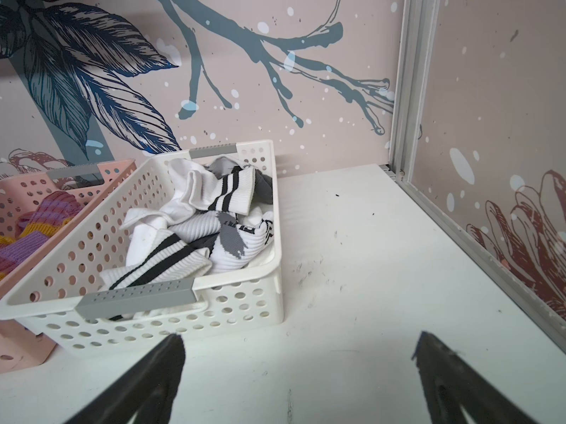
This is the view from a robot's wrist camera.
[INFO] the white grey-marked sock @ (241, 242) offset from fingertips along pointing direction (centimetres): 13.9
[INFO] the white grey-marked sock @ (241, 242) side relative to gripper (left/right): left
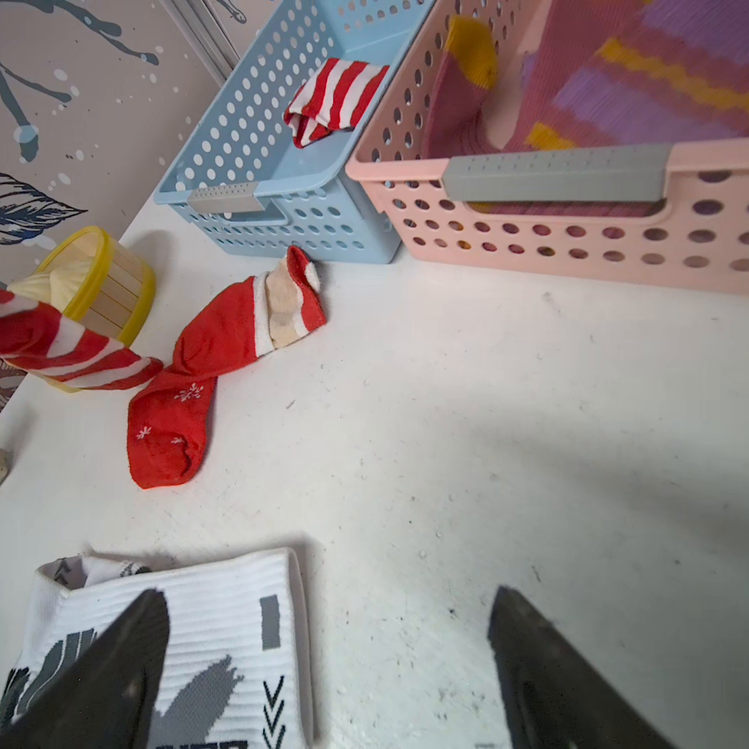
[INFO] the blue perforated plastic basket @ (263, 193) offset from fingertips along pointing direction (centimetres): 21.0
[INFO] the Santa sock @ (267, 310) side relative to gripper (left/right): left
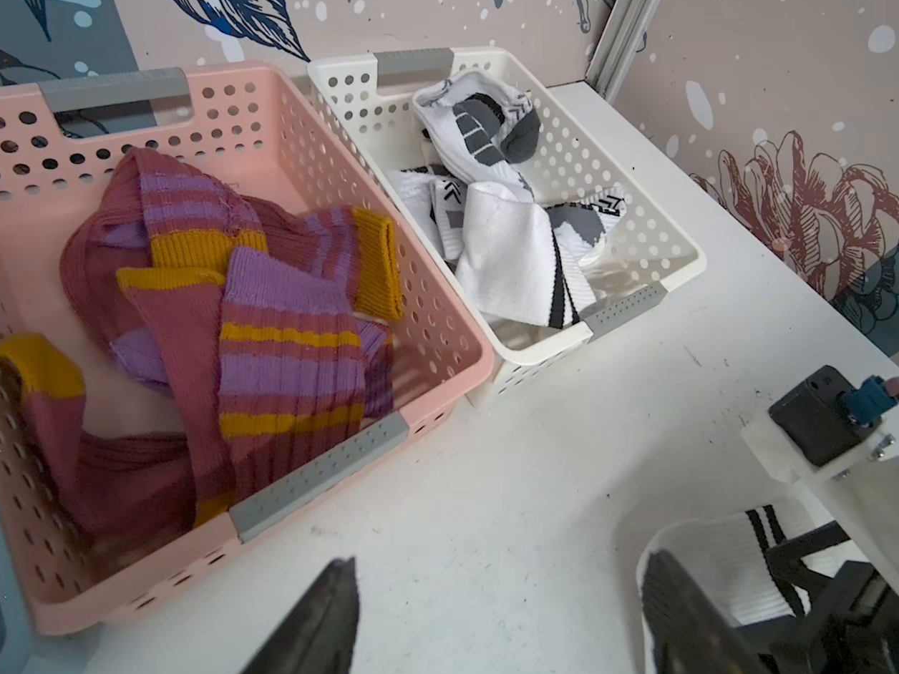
[INFO] the blue basket @ (18, 670) offset from fingertips along pointing direction (centimetres): 2.2
[INFO] the blue basket @ (18, 670) side relative to gripper (left/right): left
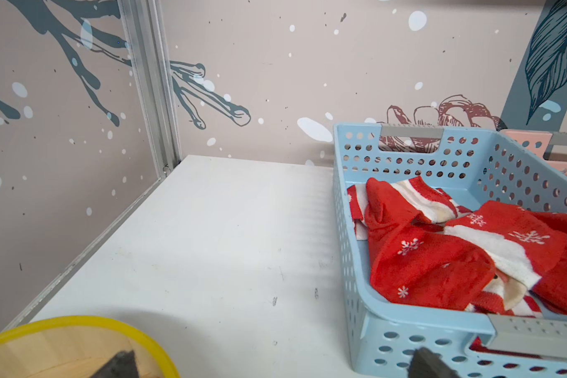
[INFO] the blue perforated plastic basket @ (479, 165) offset from fingertips along pointing direction (centimetres): 29.6
[INFO] the Santa sock @ (524, 246) side relative to gripper (left/right): right
